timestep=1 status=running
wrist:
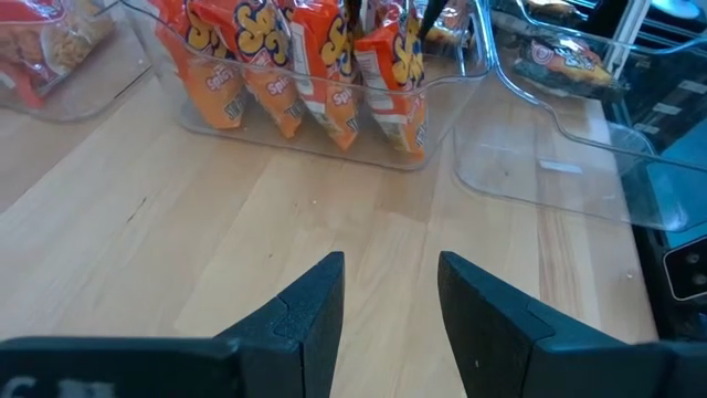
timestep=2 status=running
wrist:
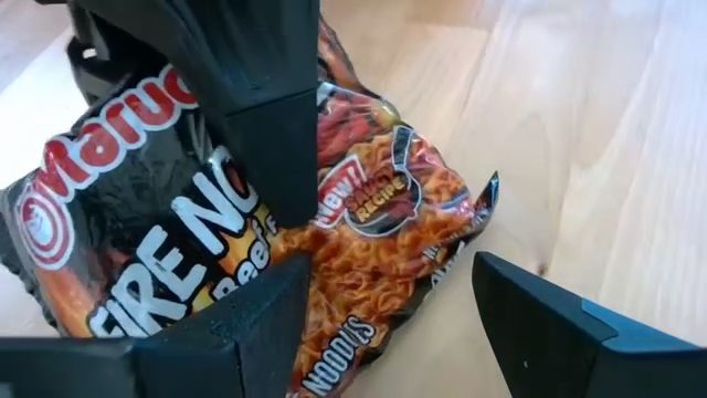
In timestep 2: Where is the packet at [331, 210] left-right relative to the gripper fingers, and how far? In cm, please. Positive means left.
1.8
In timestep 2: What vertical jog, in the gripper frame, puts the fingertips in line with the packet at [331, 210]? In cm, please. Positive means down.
-1.7
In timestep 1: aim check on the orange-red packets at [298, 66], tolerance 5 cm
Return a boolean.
False
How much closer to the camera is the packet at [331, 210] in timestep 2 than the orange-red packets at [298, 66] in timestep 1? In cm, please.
14.6
